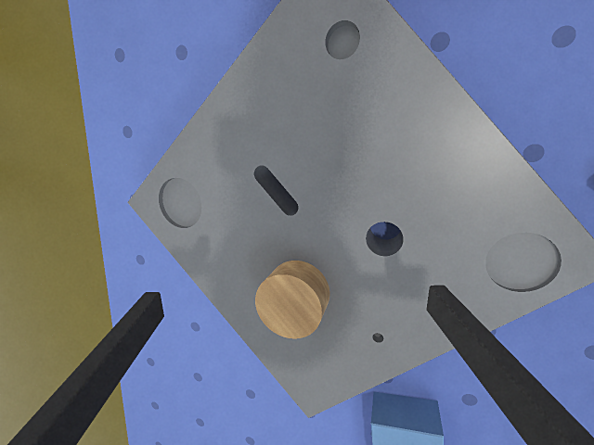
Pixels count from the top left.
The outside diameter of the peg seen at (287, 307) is 0.042 meters.
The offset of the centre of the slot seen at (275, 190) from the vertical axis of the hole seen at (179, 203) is 0.075 meters.
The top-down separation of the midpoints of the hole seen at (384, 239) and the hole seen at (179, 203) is 0.143 meters.
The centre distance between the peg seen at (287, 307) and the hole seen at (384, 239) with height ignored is 0.067 meters.
